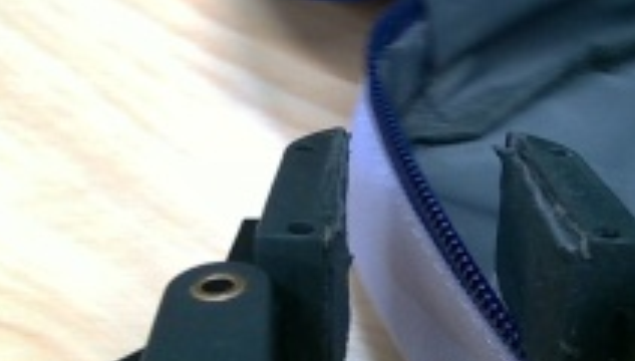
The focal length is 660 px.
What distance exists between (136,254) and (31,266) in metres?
0.024

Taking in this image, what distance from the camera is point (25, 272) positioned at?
15.6 centimetres

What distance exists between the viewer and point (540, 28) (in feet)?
0.600

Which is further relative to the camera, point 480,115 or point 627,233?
point 480,115

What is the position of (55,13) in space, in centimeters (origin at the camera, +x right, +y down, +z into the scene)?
(-8.2, -5.3, 21.2)

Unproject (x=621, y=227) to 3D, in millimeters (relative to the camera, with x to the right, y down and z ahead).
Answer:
(35, 5, 73)

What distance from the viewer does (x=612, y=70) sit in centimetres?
18.5

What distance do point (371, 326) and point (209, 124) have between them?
0.251 feet

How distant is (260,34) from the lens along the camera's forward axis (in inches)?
7.89

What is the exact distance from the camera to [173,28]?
0.671 feet

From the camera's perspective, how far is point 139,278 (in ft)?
0.504

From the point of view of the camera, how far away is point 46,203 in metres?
0.168

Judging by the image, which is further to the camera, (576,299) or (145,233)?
(145,233)

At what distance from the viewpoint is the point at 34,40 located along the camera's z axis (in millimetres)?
205

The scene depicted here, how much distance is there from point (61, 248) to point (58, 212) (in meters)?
0.011

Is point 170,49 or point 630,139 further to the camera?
point 170,49

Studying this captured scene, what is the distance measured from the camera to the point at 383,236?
12.6 cm

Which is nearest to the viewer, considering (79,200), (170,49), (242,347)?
(242,347)

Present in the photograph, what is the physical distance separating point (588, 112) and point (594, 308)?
116mm

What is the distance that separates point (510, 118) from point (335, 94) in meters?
0.049

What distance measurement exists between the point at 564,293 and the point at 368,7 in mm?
146

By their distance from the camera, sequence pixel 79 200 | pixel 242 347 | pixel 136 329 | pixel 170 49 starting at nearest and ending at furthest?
pixel 242 347, pixel 136 329, pixel 79 200, pixel 170 49

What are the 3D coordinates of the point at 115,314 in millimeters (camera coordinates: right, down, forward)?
(-44, 29, 148)
